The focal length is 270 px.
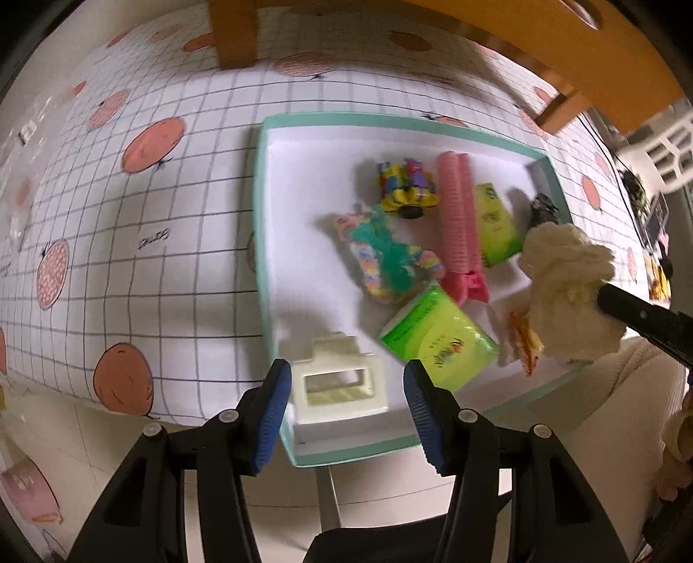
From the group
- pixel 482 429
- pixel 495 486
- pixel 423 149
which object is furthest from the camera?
pixel 423 149

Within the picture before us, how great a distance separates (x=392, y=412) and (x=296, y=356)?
7.6 cm

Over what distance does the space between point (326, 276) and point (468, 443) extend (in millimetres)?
130

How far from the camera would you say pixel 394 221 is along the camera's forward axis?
7.33 inches

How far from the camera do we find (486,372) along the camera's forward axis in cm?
18.8

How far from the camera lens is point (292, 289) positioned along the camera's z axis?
0.164 m

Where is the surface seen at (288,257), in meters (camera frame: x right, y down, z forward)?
(-0.037, -0.022, 0.166)

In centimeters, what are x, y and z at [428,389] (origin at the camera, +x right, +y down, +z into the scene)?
(3.0, 3.6, 9.0)

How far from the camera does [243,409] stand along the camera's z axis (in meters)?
0.081

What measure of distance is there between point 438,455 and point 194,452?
0.245ft

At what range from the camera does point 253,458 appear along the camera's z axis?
63 mm

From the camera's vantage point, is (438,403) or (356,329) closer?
(438,403)

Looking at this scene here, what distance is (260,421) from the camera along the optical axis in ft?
0.247

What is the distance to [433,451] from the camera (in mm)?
71

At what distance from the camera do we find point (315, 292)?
0.167 metres

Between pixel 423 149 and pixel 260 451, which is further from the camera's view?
pixel 423 149

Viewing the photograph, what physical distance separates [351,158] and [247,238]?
0.096 m
